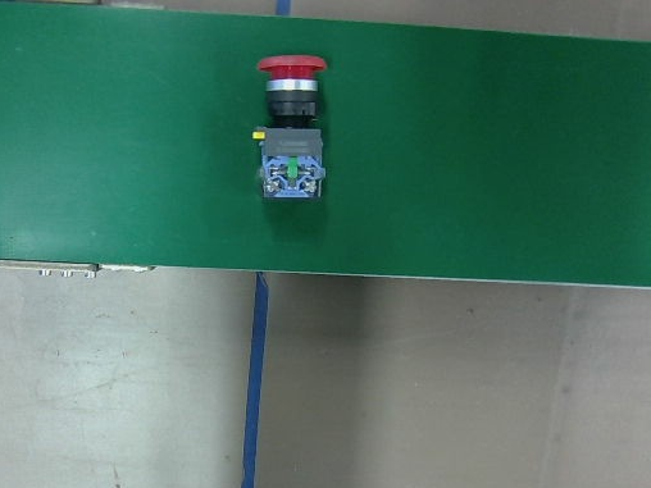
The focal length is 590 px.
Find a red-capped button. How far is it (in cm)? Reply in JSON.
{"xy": [282, 67], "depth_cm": 34.7}
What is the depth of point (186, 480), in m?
0.474
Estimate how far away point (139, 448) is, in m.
0.468
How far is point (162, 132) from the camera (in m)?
0.359
